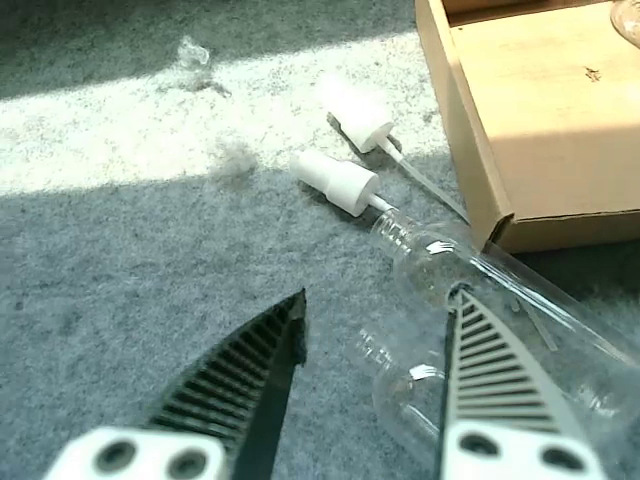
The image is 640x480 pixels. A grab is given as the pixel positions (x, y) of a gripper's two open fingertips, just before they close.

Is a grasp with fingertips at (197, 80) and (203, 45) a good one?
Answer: Yes

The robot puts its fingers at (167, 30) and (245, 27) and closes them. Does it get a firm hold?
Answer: No

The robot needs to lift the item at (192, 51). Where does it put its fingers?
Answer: [[193, 83], [199, 42]]

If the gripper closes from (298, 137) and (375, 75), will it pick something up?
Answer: Yes

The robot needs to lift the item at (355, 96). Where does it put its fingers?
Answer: [[318, 139], [372, 92]]

